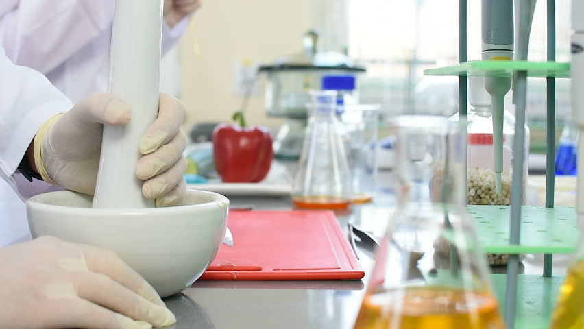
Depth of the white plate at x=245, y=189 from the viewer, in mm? approximately 1432 mm
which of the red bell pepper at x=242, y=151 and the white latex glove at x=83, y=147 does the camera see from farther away the red bell pepper
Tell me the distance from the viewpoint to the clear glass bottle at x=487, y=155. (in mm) approximately 906 mm
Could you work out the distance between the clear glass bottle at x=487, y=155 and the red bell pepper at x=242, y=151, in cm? approximately 73.5 cm
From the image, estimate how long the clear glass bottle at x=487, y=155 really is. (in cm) approximately 18.9 cm
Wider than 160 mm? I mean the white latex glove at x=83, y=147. no
